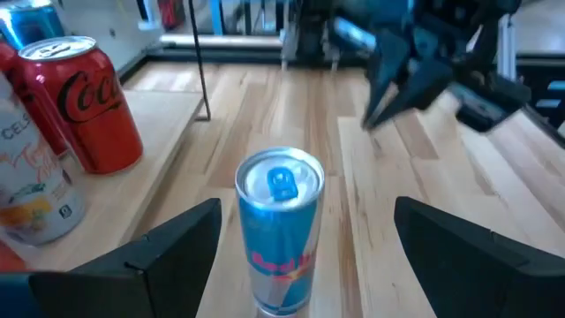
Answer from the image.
[INFO] the can located at <279, 231> separation from fingertips (centimetres): 5.3
